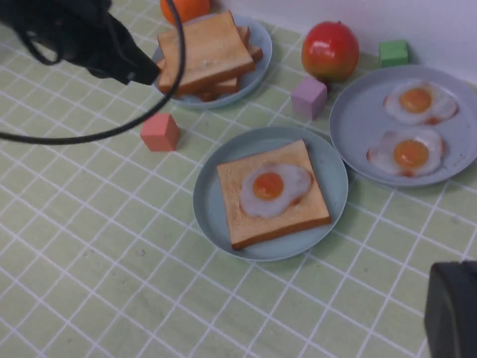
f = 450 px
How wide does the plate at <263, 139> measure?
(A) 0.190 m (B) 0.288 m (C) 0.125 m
(A)

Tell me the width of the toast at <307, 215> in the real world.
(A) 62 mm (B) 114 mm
(B)

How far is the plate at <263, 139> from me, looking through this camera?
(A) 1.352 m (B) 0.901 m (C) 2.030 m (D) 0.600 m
(D)

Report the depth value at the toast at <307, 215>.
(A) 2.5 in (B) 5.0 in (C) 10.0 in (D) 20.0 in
(D)

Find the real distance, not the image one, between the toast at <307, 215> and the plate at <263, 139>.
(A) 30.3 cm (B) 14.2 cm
(B)

